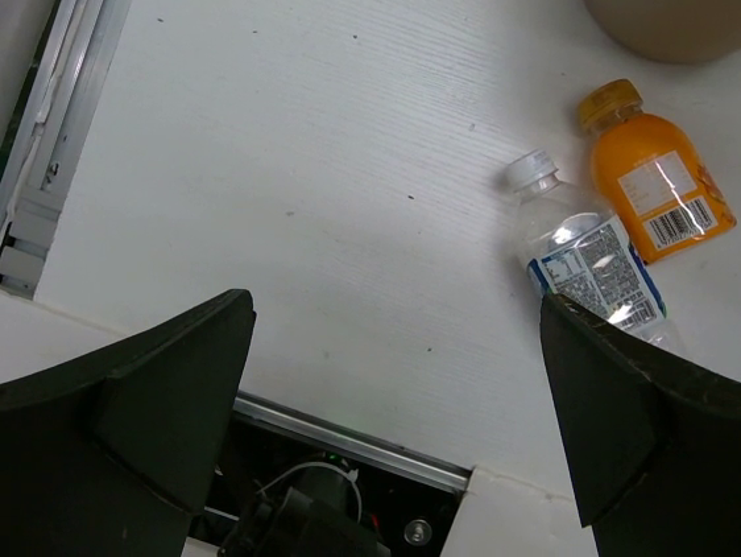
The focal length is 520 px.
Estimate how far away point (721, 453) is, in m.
0.061
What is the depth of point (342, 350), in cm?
37.6
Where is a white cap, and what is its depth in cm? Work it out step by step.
Pixel: (534, 166)
Opposite edges: (507, 180), (550, 158)
Span in pixels = √((550 - 507)² + (180 - 158)²) = 48 px
Physical span ≈ 3.0 cm
Distance = focal length · physical span / span in pixels = 520 · 3.0 / 48 = 32.5 cm
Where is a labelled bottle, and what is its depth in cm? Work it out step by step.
Pixel: (575, 252)
Opposite edges: (538, 289), (629, 240)
Span in pixels = √((629 - 538)² + (289 - 240)²) = 103 px
Physical span ≈ 6.1 cm
Distance = focal length · physical span / span in pixels = 520 · 6.1 / 103 = 30.8 cm
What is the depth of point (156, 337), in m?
0.105
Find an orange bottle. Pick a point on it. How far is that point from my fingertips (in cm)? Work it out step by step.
Where the fingertips would meet: pixel (393, 303), depth ≈ 14.9 cm
Orange bottle: pixel (649, 170), depth ≈ 31.1 cm
Ahead = object depth - fingertip depth = 31.1 - 14.9 = 16.2 cm
Right of the fingertips ≈ 14.9 cm
Down from the fingertips ≈ -6.2 cm
Straight-line distance = √(ahead² + right² + down²) = √(16.2² + 14.9² + (-6.2)²) = 22.9 cm
